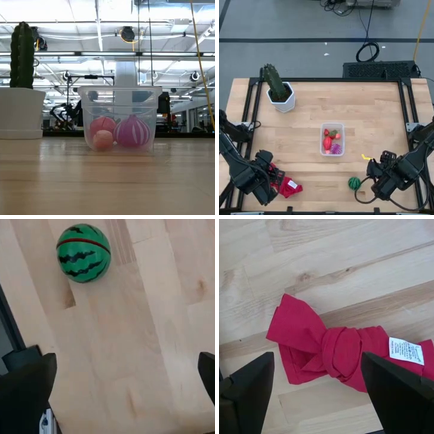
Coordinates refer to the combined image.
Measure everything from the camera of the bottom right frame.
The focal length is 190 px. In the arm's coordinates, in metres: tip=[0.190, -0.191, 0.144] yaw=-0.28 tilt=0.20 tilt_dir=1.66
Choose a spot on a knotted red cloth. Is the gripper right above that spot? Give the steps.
Knotted red cloth: at (348, 350)
Where the gripper would land: (318, 328)
Error right in the picture ≈ 0.034 m
Error up in the picture ≈ -0.024 m
Picture right, in the arm's axes = (cos(yaw), sin(yaw)) = (cos(-0.28), sin(-0.28)) = (0.961, -0.276)
Picture up, in the arm's axes = (-sin(yaw), cos(yaw)) = (0.276, 0.961)
Move = error right × picture right + error up × picture up = 0.034 × (0.961, -0.276) + (-0.024) × (0.276, 0.961) = (0.026, -0.032) m
Goal = tip + move = (0.190, -0.191) + (0.026, -0.032) = (0.216, -0.223) m
Distance to move = √(0.026² + (-0.032)²) = 0.041 m
Lined up (within 0.02 m)? 0.041 ≥ 0.02, so no
